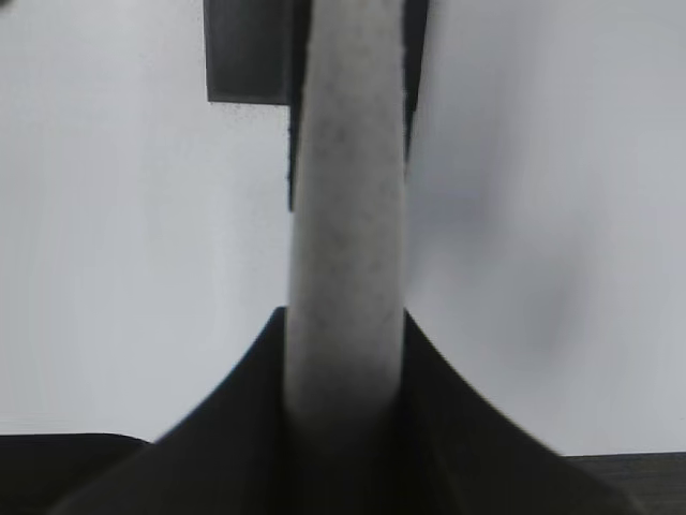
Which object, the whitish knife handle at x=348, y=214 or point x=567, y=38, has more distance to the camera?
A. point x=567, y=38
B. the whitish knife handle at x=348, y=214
A. point x=567, y=38
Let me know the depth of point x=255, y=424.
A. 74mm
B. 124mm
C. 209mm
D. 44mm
A. 74mm
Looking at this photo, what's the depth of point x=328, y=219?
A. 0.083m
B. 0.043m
A. 0.083m
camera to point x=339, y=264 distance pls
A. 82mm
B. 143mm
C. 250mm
A. 82mm
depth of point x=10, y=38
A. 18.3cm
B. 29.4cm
A. 18.3cm
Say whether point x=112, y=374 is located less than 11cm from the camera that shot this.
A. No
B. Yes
A. No
